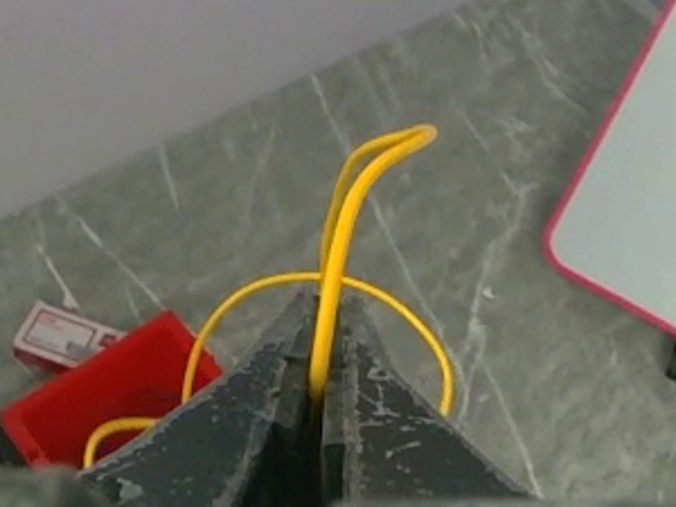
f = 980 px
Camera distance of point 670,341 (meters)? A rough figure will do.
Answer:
About 0.73 m
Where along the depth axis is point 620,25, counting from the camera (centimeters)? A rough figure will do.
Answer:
About 91 cm
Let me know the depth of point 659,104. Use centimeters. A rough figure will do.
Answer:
About 71 cm
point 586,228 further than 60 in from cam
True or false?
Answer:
False
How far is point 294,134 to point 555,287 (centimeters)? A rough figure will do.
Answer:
About 25 cm
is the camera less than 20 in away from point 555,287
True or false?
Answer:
False
